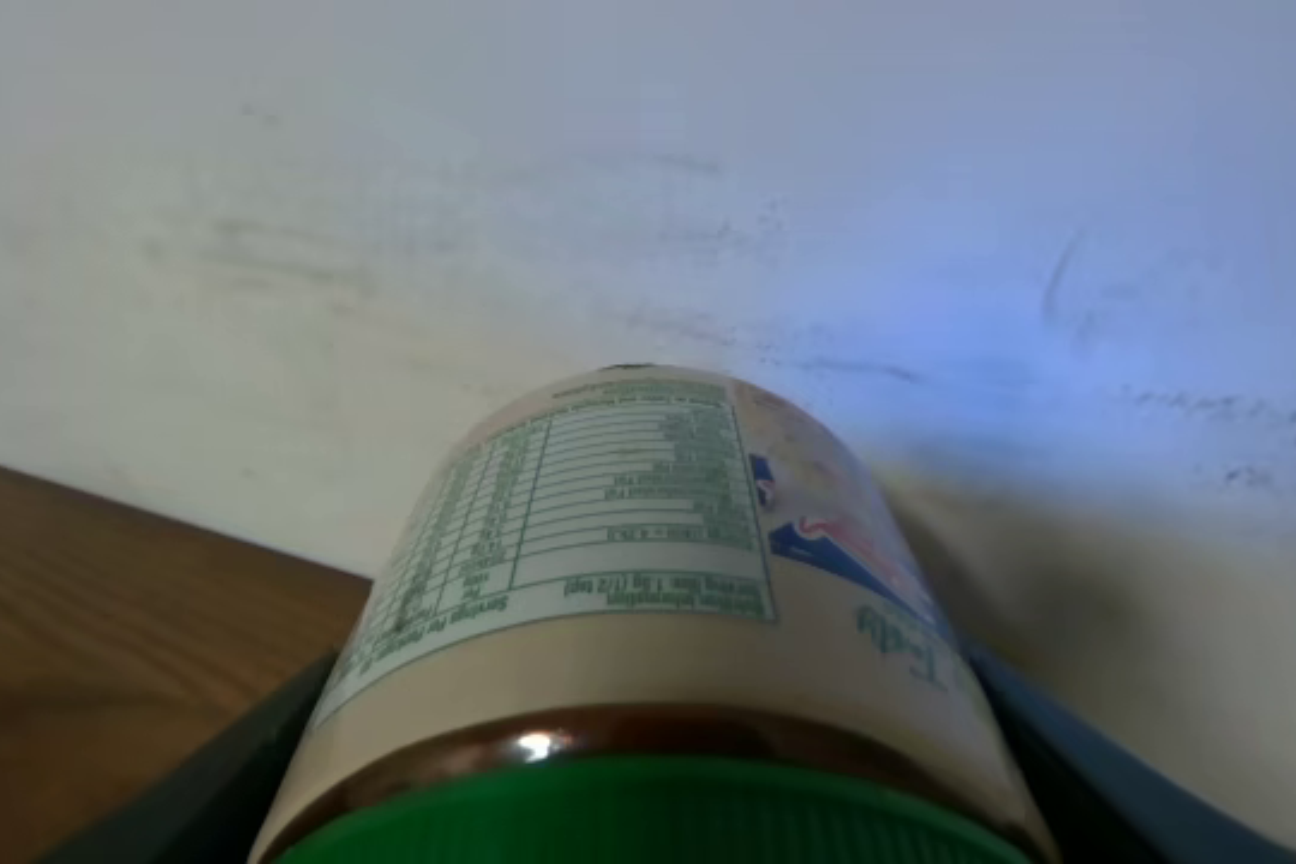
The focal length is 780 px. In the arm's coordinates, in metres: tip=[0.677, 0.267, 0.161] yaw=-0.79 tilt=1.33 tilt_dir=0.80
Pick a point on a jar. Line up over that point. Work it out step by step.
Jar: at (654, 680)
Spot straight below the gripper: (631, 714)
Offset right in the image ~ 0.005 m
Offset up in the image ~ -0.022 m (measured in the arm's xy plane; from this camera angle, the point appears above the landing spot)
Image right, in the arm's axes = (cos(yaw), sin(yaw)) = (cos(-0.79), sin(-0.79)) = (0.704, -0.710)
Image up, in the arm's axes = (-sin(yaw), cos(yaw)) = (0.710, 0.704)
Move = offset right * image right + offset up * image up = 0.005 * (0.704, -0.710) + (-0.022) * (0.710, 0.704) = (-0.012, -0.019) m
Target = tip + move = (0.677, 0.267) + (-0.012, -0.019) = (0.665, 0.248) m
Distance to move = sqrt((-0.012)**2 + (-0.019)**2) = 0.022 m
Lined up before moving (within 0.02 m)? 0.022 >= 0.02, so no
